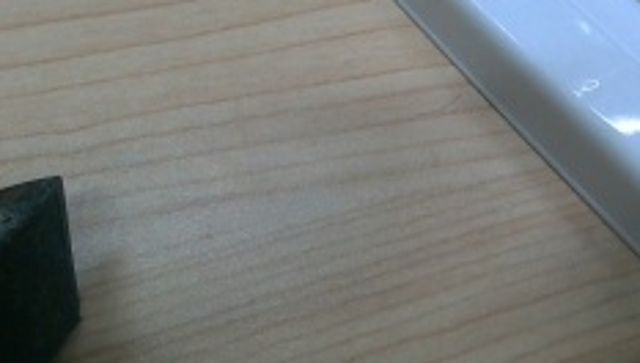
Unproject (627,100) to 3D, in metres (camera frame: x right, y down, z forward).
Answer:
(0.055, -0.014, 0.107)

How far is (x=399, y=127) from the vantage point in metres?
0.112

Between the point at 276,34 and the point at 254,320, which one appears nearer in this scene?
the point at 254,320

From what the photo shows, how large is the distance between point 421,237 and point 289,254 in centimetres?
2.3

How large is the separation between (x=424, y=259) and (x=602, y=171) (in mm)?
35

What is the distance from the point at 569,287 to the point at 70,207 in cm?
8.7

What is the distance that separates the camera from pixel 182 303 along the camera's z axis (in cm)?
9.8

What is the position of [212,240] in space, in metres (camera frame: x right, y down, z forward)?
(-0.019, 0.010, 0.102)

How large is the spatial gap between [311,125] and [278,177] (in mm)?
12

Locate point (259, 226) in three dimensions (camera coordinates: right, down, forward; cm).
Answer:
(-1.1, 0.8, 10.4)

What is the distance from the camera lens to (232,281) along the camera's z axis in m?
0.099

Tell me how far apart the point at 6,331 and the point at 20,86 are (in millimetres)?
62

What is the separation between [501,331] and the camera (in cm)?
9.7

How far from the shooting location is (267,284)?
9.9 cm

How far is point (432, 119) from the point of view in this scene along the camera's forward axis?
0.371 ft

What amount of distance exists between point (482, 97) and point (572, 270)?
3.6 centimetres

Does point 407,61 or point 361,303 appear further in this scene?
point 407,61

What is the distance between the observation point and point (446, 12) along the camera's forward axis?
11.9 centimetres

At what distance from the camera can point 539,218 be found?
0.105 m

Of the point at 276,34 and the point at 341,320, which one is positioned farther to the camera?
the point at 276,34

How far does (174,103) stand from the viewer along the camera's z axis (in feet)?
0.374
